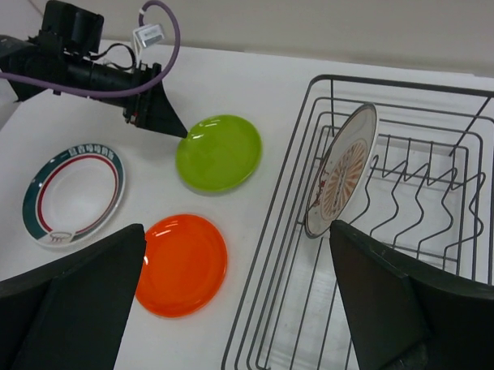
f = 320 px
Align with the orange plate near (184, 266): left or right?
left

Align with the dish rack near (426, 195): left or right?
right

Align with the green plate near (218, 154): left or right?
left

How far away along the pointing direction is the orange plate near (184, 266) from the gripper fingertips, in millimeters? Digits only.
134

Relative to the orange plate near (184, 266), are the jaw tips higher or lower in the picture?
higher

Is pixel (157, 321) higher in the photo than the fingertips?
no

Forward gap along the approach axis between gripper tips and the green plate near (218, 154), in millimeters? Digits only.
316

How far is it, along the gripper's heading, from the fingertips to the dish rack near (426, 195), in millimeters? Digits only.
202

